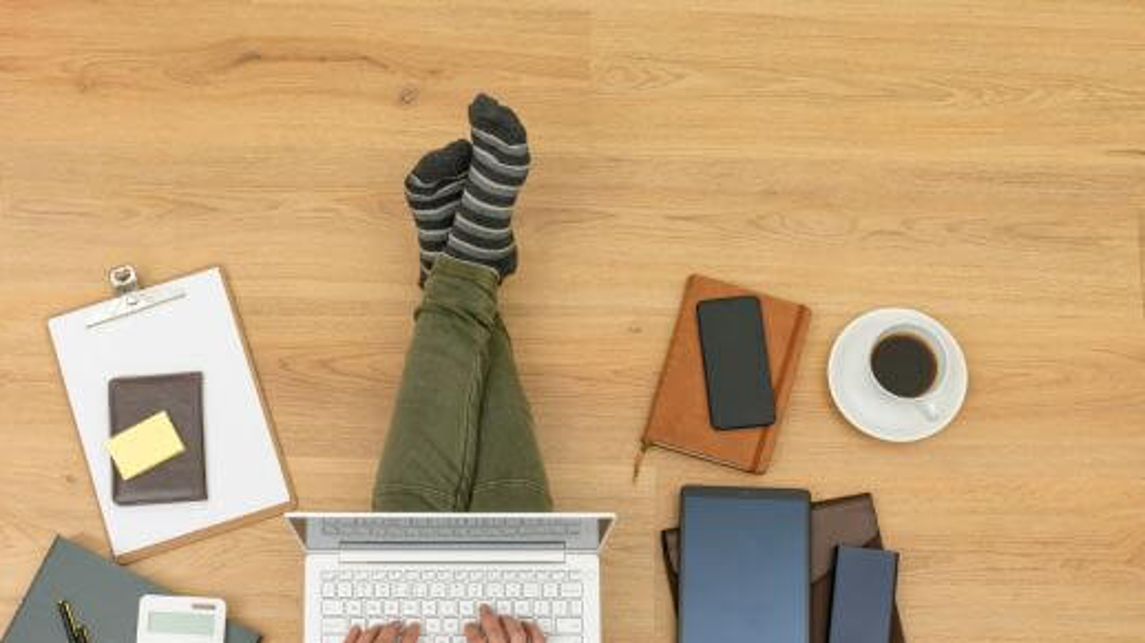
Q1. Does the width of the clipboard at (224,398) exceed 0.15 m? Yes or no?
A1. Yes

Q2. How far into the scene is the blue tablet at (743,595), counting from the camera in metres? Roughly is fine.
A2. 1.7 m

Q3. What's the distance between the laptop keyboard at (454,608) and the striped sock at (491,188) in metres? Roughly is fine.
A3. 0.5 m

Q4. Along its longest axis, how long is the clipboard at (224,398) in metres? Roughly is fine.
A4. 0.3 m

